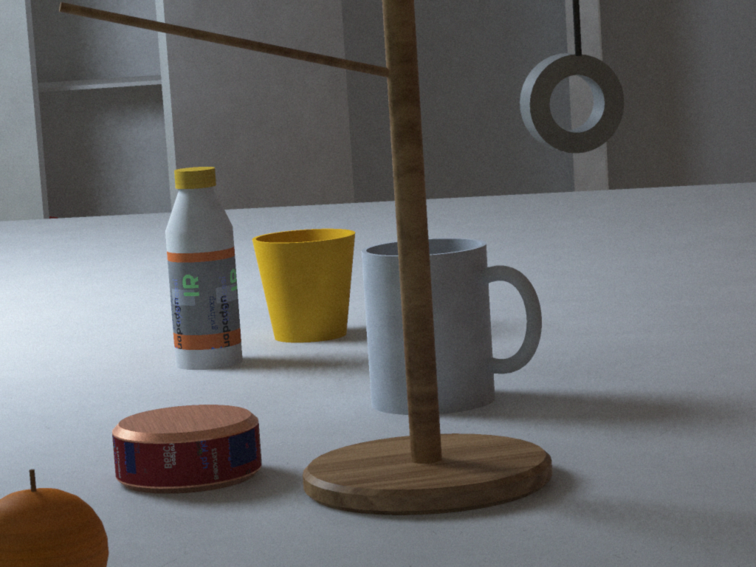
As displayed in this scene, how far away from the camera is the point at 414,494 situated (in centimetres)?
117.6

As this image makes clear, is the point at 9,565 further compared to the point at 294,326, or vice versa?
the point at 294,326

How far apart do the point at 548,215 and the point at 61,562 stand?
1.46 m

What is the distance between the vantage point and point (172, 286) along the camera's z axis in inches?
64.68

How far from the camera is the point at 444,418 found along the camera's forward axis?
4.644 feet

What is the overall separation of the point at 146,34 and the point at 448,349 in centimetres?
200.3

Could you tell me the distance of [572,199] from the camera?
8.381ft

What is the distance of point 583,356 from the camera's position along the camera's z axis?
159.4 cm

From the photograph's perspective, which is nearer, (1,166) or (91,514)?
(91,514)

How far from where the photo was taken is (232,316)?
5.396 ft

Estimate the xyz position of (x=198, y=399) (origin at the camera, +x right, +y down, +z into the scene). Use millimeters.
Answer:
(-123, 79, 1531)

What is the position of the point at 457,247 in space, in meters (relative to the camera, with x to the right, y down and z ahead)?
(0.053, -0.024, 1.486)

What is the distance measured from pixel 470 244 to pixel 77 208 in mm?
1972

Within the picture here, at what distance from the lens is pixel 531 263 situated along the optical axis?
206.9 centimetres

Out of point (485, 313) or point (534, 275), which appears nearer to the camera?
point (485, 313)

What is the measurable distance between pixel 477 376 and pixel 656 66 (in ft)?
8.94

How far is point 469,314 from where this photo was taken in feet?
4.70

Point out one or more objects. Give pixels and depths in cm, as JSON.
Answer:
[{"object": "can", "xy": [187, 449], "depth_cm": 125.4}, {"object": "bottle", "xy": [202, 275], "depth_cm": 162.9}]
